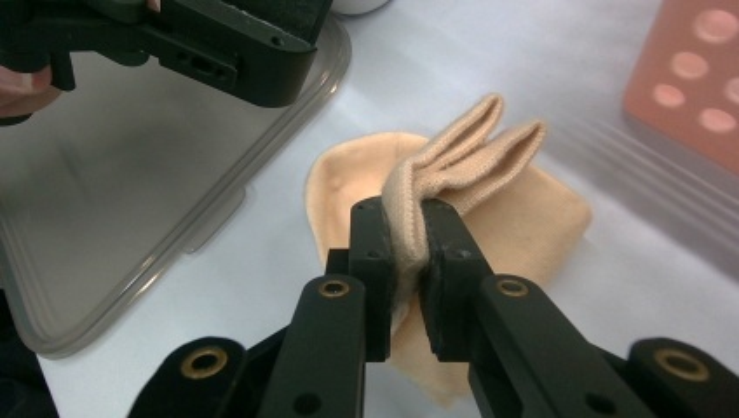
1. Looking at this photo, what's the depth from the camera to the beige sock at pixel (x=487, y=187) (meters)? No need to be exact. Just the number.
0.09
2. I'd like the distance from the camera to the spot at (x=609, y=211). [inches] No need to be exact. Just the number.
5
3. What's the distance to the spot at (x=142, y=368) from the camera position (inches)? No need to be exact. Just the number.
7
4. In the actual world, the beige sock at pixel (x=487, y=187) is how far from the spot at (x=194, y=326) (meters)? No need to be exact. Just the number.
0.15
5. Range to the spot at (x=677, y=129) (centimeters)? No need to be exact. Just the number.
13
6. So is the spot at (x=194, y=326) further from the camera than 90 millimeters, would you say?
Yes.
